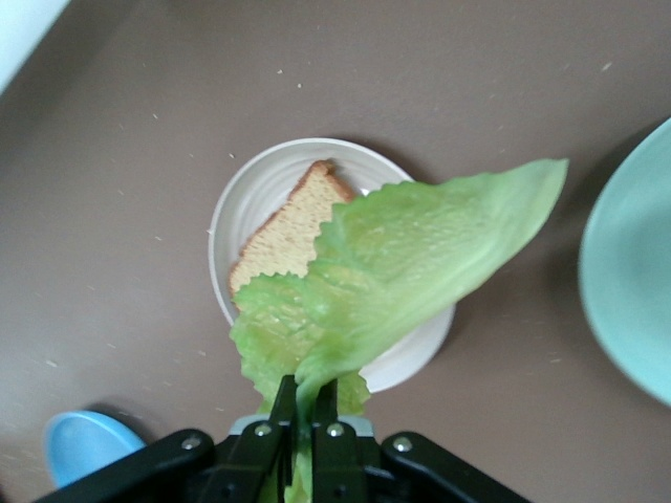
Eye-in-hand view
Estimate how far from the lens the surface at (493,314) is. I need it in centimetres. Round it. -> 29 cm or so.
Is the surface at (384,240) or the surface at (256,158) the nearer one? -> Going with the surface at (384,240).
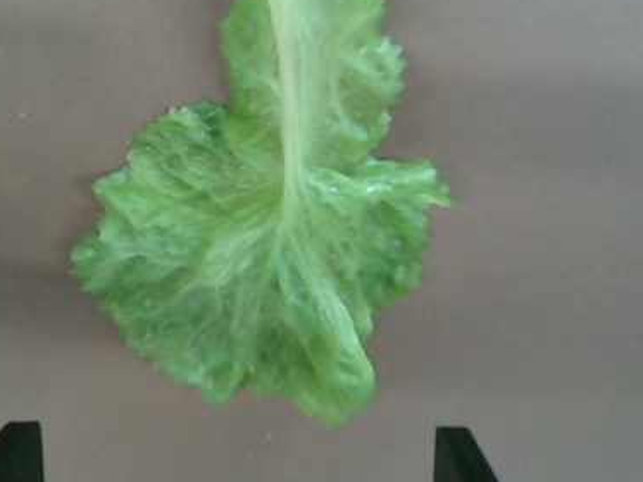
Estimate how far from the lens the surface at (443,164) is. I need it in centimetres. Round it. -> 23 cm or so.
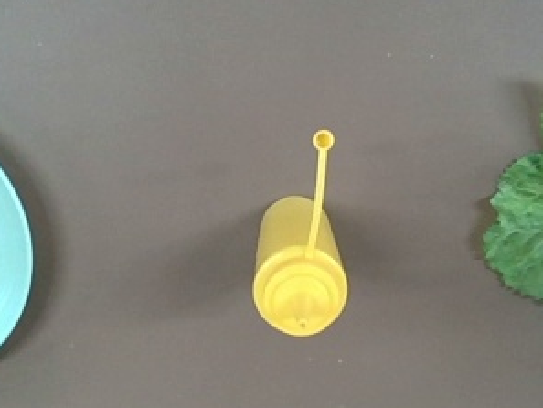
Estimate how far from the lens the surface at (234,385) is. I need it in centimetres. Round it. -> 51 cm or so.
